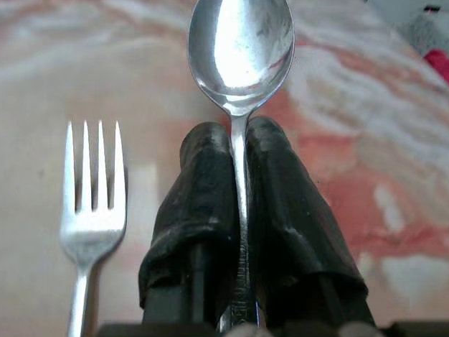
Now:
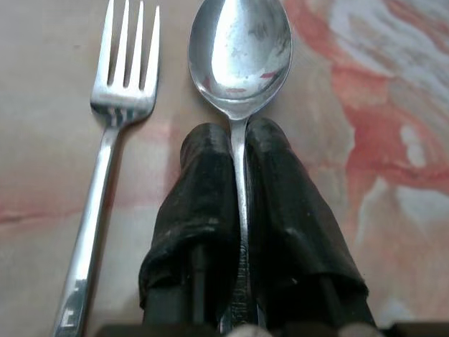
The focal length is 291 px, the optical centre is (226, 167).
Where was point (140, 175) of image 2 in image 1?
[118, 313]
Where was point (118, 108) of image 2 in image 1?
[88, 242]
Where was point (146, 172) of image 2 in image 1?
[124, 308]
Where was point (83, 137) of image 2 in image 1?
[54, 281]
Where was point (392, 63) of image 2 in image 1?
[355, 120]
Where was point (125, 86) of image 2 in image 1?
[93, 209]
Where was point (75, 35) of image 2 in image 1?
[38, 161]
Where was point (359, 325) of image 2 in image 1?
on the gripper
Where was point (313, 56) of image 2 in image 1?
hidden
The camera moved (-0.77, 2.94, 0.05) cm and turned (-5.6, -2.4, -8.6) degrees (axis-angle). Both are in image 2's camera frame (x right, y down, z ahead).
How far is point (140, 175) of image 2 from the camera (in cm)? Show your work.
Match in image 1: (118, 313)
Lens distortion: small
Corrected for the turn = (118, 313) rotated by (5.6, 2.4, 8.6) degrees = (118, 262)
Parallax in y = 262 - 175 = 87 px
Pixels from centre = 262 - 167 = 95 px
Depth = (focal length * move down - pixels from centre * move ahead) / parallax = (291 * 2.94 - 95 * 0.05) / 87 = (855.54 - 4.75) / 87 = 850.79 / 87 = 9.8 cm
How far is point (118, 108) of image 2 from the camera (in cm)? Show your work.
Match in image 1: (88, 242)
Lens distortion: small
Corrected for the turn = (88, 242) rotated by (5.6, 2.4, 8.6) degrees = (98, 192)
Parallax in y = 192 - 108 = 84 px
Pixels from centre = 192 - 167 = 25 px
Depth = (focal length * move down - pixels from centre * move ahead) / parallax = (291 * 2.94 - 25 * 0.05) / 84 = (855.54 - 1.25) / 84 = 854.29 / 84 = 10.2 cm
